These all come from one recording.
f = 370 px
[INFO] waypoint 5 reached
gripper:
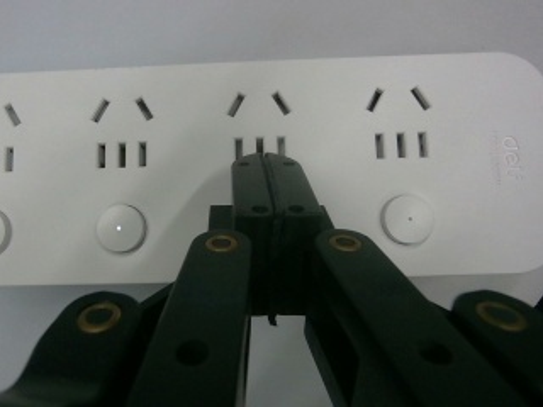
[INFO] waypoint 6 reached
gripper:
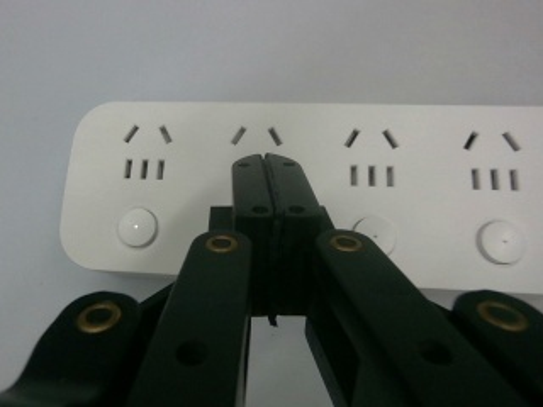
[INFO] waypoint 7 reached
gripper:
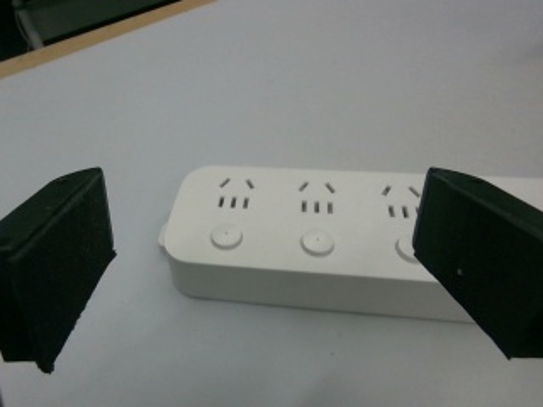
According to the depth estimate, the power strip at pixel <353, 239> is 17.4 cm from the camera.
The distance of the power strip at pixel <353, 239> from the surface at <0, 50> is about 175.4 cm.
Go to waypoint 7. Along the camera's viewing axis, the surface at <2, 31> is 135.6 cm out.
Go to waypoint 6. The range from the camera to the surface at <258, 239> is 8.1 cm.
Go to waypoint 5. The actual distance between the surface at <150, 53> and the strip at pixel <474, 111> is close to 11.8 cm.
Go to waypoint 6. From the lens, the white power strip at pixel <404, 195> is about 13.6 cm away.
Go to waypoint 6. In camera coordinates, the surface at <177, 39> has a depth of 18.5 cm.
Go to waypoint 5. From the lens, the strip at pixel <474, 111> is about 11.7 cm away.
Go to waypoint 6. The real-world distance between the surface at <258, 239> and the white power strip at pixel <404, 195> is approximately 7.5 cm.
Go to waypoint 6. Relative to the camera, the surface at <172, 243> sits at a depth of 13.2 cm.
